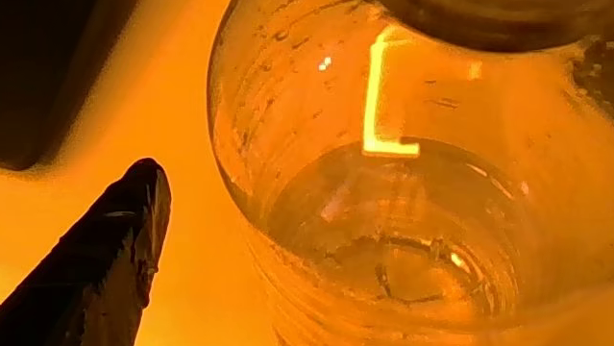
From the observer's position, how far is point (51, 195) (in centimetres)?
24.1

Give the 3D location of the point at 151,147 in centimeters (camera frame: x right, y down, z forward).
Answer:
(-5.9, -0.9, 24.5)

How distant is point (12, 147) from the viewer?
0.24m

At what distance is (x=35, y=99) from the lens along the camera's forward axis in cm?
24.3

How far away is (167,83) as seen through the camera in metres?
0.26

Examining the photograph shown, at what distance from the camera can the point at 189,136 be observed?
245mm

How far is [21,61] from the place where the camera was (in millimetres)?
251

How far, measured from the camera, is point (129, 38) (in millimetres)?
267

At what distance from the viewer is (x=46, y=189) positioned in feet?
0.80
